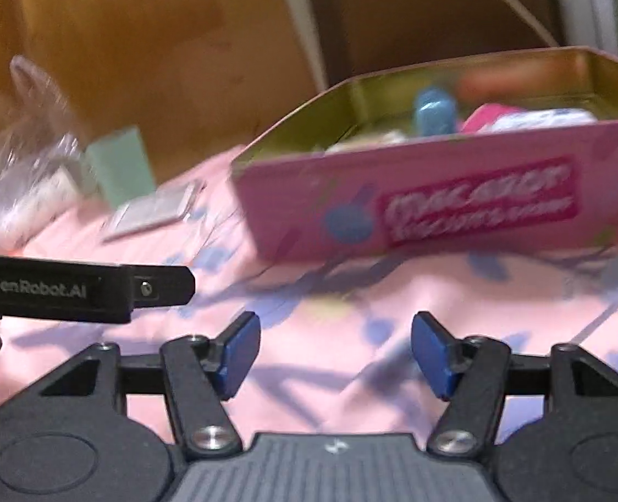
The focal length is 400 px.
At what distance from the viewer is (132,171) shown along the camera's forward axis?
514mm

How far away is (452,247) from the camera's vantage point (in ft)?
0.699

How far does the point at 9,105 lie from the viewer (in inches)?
20.92

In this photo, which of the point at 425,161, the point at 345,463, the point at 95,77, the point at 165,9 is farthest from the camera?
the point at 95,77

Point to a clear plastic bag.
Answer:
(13, 162)

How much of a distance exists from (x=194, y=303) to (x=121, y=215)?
0.245 metres

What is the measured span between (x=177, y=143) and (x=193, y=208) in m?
0.230

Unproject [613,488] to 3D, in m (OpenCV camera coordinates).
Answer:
(0.042, 0.035, 0.038)

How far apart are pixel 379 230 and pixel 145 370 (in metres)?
0.166

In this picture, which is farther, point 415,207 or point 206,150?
point 206,150

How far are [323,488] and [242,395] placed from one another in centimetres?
13.8

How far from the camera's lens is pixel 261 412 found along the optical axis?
0.169 meters

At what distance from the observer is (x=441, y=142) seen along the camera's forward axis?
0.187 metres

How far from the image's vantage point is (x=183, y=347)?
0.092m

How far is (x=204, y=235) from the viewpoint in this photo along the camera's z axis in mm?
342

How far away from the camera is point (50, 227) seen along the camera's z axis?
48.7 centimetres

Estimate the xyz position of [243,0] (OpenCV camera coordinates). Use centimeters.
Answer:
(-9.3, -33.2, 47.1)

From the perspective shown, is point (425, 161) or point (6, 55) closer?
point (425, 161)
